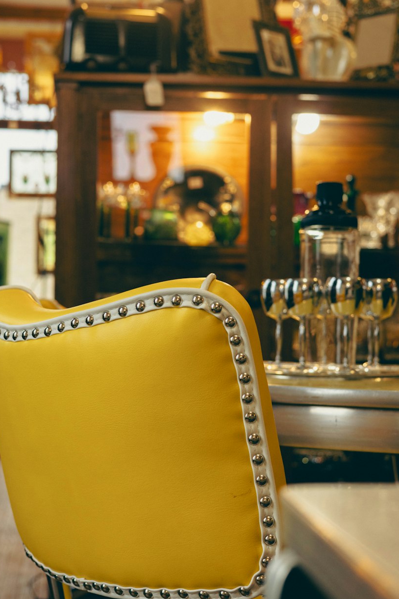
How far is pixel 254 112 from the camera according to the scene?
7.87 feet

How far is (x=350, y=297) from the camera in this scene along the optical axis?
3.70 ft

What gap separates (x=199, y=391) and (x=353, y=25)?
233cm

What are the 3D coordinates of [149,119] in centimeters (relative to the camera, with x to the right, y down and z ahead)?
(-18, -65, 245)

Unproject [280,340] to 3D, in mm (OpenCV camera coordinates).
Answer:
(148, 75, 1244)

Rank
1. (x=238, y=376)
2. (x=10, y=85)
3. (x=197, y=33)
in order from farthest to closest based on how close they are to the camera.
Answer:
(x=10, y=85)
(x=197, y=33)
(x=238, y=376)

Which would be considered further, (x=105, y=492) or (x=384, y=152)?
(x=384, y=152)

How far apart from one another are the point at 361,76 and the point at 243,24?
48 cm

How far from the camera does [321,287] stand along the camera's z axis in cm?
115

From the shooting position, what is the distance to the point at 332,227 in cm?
132

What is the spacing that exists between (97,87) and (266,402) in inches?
76.3

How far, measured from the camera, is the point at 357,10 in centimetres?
257

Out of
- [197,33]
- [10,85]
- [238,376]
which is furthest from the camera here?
[10,85]

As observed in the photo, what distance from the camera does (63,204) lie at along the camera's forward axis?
7.53ft

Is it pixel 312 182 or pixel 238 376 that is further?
pixel 312 182

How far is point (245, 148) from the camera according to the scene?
2.44 metres

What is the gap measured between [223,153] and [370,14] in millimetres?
787

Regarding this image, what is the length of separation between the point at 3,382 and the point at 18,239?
5.14 m

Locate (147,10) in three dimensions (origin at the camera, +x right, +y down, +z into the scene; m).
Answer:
(-0.19, -1.03, 2.40)

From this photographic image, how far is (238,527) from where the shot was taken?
0.64m

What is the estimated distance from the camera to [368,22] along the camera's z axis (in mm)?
2573

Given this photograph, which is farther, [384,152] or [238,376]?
[384,152]

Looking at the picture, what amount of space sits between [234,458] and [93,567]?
215 mm
